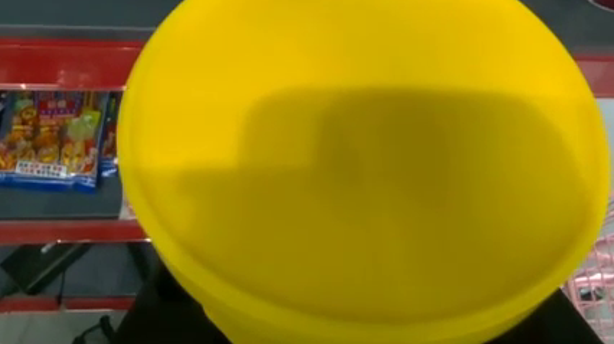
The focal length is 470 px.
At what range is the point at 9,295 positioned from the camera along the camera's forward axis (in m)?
1.013

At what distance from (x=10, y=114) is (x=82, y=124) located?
11.4 cm

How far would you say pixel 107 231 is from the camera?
72.5 cm

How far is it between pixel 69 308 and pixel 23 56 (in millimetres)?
859

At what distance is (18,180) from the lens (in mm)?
699

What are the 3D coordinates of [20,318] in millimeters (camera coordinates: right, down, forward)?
(-660, 341, 1077)

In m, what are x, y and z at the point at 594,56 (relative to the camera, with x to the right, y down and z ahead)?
(0.239, -0.095, 0.400)

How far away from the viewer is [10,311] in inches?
40.66

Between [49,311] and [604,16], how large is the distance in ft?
3.739

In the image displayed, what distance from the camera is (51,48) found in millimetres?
349

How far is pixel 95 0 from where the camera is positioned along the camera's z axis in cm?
36.5

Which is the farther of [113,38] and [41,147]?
[41,147]

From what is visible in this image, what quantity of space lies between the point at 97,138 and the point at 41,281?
0.473 metres

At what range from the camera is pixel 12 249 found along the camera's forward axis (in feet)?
3.399

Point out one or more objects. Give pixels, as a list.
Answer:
- yellow lid [362,147]

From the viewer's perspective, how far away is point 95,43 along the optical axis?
35.2 centimetres

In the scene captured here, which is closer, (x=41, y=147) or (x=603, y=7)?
(x=603, y=7)
